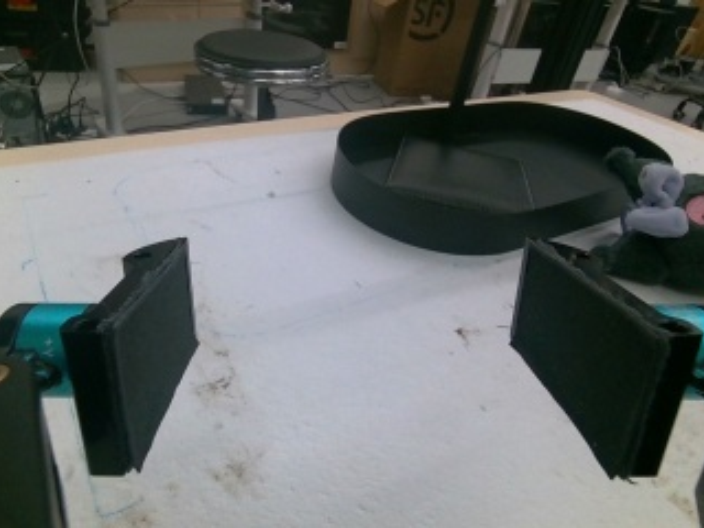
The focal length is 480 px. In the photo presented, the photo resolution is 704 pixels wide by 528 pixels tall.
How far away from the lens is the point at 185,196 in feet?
0.99

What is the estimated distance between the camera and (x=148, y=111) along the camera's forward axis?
1971 mm

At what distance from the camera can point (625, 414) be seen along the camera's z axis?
7.9 cm

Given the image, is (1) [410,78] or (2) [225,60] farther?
(1) [410,78]

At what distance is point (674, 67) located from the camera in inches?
146.63

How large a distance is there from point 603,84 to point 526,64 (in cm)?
161.5

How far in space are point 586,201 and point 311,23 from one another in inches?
103.97

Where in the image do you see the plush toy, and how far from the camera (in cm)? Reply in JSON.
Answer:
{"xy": [694, 225], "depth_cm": 27.5}

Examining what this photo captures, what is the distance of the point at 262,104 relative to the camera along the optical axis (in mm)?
1136

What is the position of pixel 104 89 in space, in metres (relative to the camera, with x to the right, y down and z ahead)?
(-0.836, -0.591, 1.542)

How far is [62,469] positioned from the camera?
15.3 centimetres

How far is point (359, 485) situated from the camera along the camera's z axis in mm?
168

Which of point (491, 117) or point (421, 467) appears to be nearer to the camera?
point (421, 467)

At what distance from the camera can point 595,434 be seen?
0.285ft

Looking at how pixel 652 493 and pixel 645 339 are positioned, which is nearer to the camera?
pixel 645 339

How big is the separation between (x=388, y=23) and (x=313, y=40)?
41.8 centimetres

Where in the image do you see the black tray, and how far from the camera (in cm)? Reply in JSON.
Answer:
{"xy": [419, 214], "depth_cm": 28.1}

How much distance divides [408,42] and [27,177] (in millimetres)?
2483

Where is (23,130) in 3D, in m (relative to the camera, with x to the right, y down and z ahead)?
(-0.938, -0.380, 1.281)
